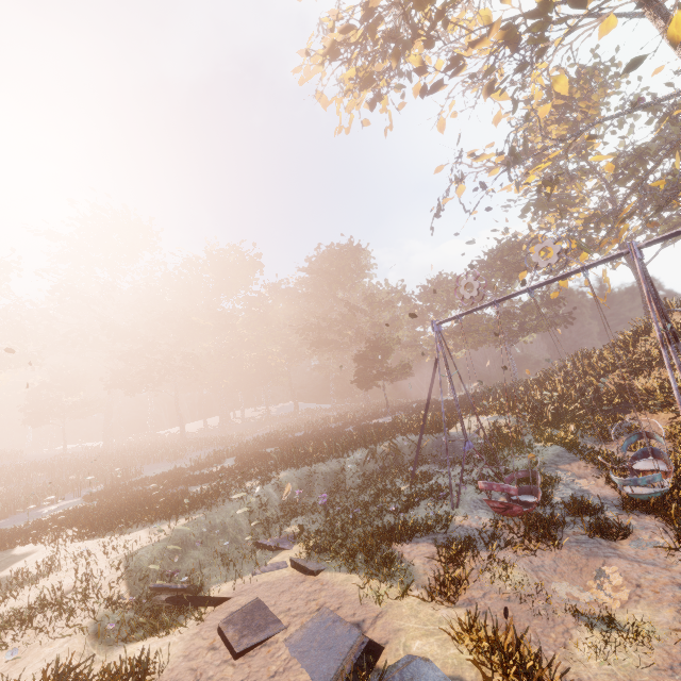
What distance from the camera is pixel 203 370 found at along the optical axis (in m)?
58.9

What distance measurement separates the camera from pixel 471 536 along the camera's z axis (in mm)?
8930

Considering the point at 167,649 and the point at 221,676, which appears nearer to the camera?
the point at 221,676

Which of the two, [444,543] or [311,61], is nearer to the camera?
[444,543]

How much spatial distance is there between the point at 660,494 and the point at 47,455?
67.2 m

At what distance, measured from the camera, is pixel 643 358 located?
19297mm

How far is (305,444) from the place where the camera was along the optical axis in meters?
27.2

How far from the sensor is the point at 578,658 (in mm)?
4875

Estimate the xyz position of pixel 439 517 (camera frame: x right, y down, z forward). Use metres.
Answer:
(3.07, 5.46, 10.50)

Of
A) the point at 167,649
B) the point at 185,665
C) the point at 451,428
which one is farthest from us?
the point at 451,428

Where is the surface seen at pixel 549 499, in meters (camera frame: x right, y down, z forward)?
(6.44, 4.90, 10.48)

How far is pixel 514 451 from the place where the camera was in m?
15.0

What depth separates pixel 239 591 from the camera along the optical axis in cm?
870

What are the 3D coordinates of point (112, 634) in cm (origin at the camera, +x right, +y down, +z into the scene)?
(-512, 660, 764)

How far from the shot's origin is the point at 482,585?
22.4 ft

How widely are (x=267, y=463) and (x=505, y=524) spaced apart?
14.7 m

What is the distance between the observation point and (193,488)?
1914 cm

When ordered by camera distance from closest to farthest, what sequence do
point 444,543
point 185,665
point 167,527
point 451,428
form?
point 185,665 < point 444,543 < point 167,527 < point 451,428

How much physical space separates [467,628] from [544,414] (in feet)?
48.7

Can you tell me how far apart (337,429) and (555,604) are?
90.7 feet

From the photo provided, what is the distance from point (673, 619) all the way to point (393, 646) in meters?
4.26

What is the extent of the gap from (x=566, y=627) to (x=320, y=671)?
13.3ft

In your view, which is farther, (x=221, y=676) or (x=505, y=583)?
(x=505, y=583)
